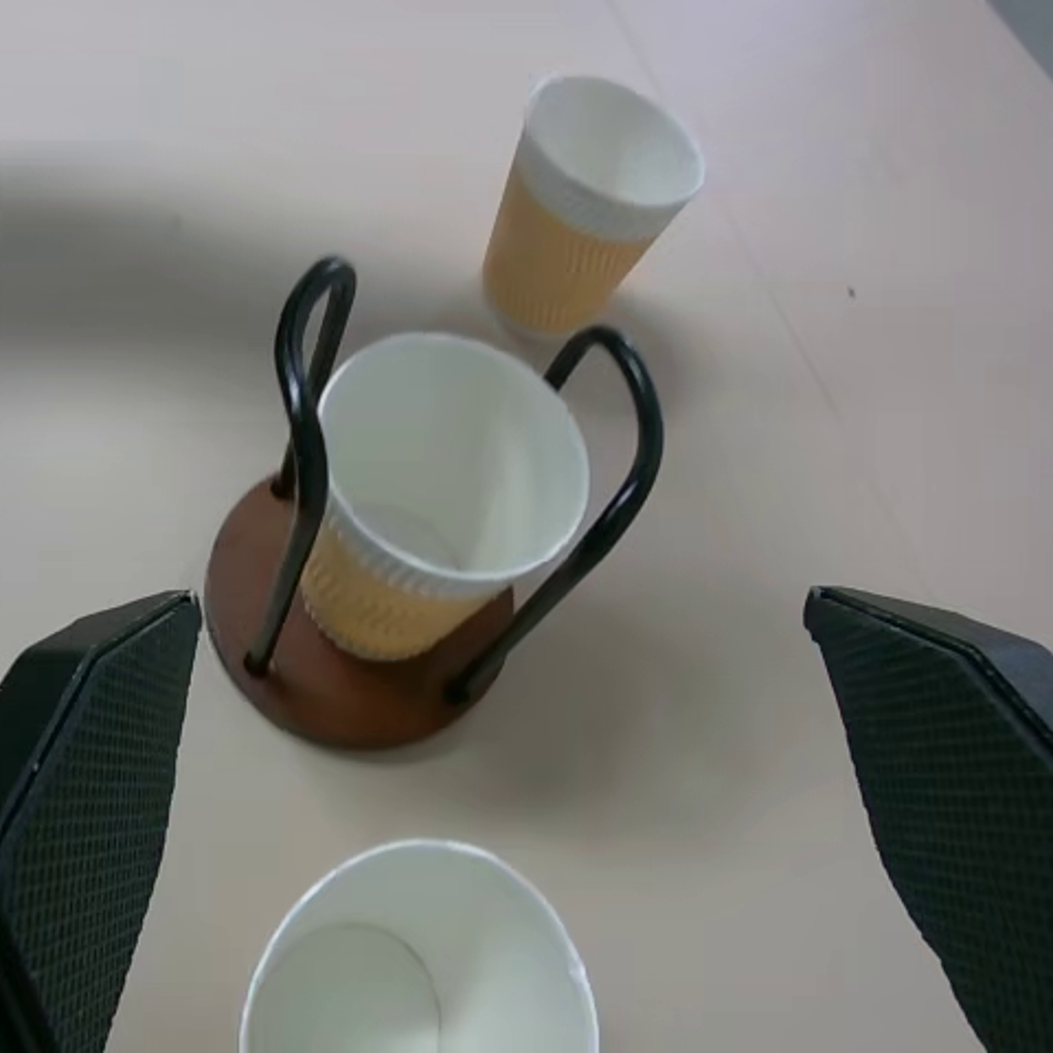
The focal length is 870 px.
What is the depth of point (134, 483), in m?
0.30
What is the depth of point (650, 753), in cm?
29.9
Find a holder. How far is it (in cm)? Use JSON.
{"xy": [327, 696], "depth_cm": 27.2}
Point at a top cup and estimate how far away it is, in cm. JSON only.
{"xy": [606, 165], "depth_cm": 35.6}
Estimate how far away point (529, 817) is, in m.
0.28
